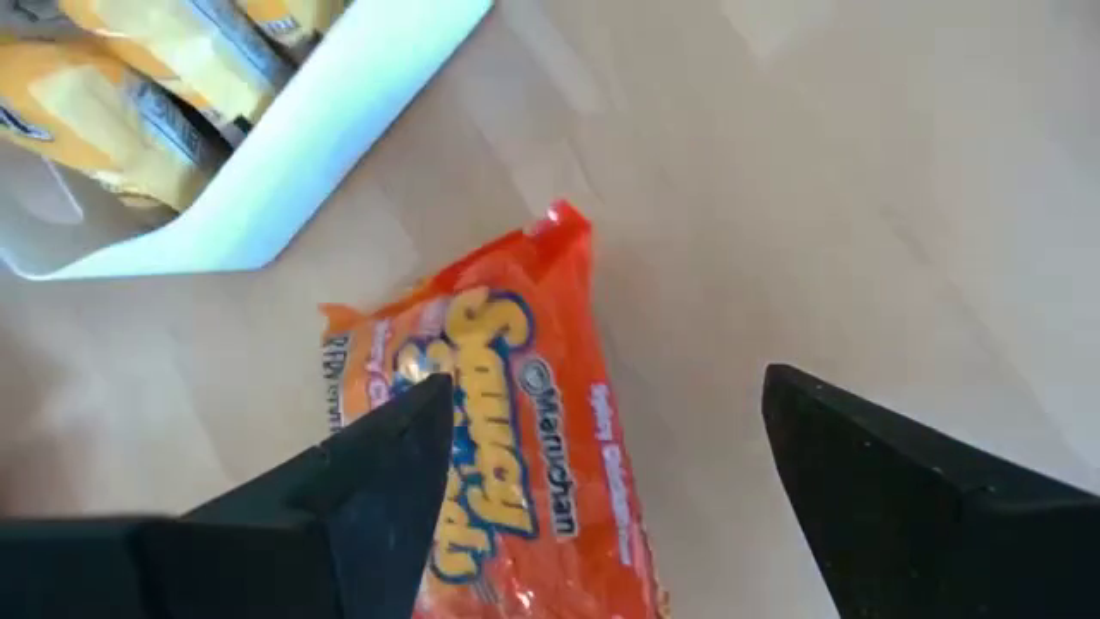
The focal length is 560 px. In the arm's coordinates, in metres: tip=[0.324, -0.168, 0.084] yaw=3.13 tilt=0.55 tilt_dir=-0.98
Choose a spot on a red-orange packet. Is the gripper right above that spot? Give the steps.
Red-orange packet: at (540, 549)
Where the gripper would land: (664, 382)
Gap right in the picture ~ -0.027 m
Gap up in the picture ~ -0.043 m
Picture right, in the arm's axes = (cos(yaw), sin(yaw)) = (cos(3.13), sin(3.13)) = (-1.000, 0.012)
Picture up, in the arm's axes = (-sin(yaw), cos(yaw)) = (-0.012, -1.000)
Move = gap right * picture right + gap up * picture up = -0.027 * (-1.000, 0.012) + (-0.043) * (-0.012, -1.000) = (0.028, 0.043) m
New position = tip + move = (0.324, -0.168) + (0.028, 0.043) = (0.352, -0.125) m
Distance to move = sqrt(0.028**2 + 0.043**2) = 0.051 m
Lined up (within 0.02 m)? 0.051 >= 0.02, so no
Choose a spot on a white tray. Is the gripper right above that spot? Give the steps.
White tray: at (391, 42)
Where the gripper would land: (664, 382)
Gap right in the picture ~ -0.081 m
Gap up in the picture ~ 0.112 m
Picture right, in the arm's axes = (cos(yaw), sin(yaw)) = (cos(3.13), sin(3.13)) = (-1.000, 0.012)
Picture up, in the arm's axes = (-sin(yaw), cos(yaw)) = (-0.012, -1.000)
Move = gap right * picture right + gap up * picture up = -0.081 * (-1.000, 0.012) + 0.112 * (-0.012, -1.000) = (0.080, -0.113) m
New position = tip + move = (0.324, -0.168) + (0.080, -0.113) = (0.404, -0.281) m
Distance to move = sqrt(0.080**2 + (-0.113)**2) = 0.138 m
Lined up (within 0.02 m)? 0.138 >= 0.02, so no
